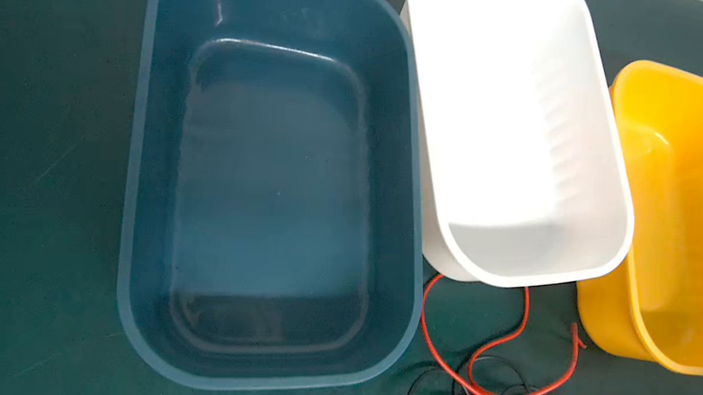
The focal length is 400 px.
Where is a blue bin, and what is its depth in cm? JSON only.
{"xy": [270, 281], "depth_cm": 27.5}
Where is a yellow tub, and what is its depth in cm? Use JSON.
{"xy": [685, 310], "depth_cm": 38.3}
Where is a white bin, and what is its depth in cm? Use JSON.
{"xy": [524, 183], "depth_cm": 35.2}
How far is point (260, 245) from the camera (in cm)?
27.7
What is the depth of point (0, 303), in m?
0.232
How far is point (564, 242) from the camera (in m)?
0.326
